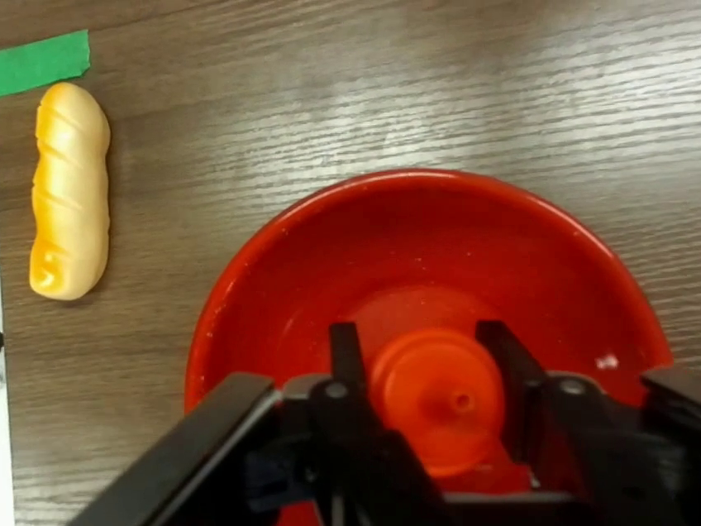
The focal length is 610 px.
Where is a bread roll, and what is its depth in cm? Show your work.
Pixel: (69, 255)
Opposite edges: (67, 300), (75, 85)
Apparent size = √((75 − 67)² + (300 − 85)²) = 215 px
Physical size ≈ 9.8 cm
Distance = focal length × physical size ÷ apparent size = 610 × 9.8 ÷ 215 = 27.8 cm
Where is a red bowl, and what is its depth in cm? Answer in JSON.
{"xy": [417, 249], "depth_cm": 24.5}
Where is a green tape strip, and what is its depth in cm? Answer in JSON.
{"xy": [24, 67], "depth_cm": 30.5}
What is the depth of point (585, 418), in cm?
11.3
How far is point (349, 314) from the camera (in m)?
0.265
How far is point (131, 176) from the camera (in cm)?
29.1
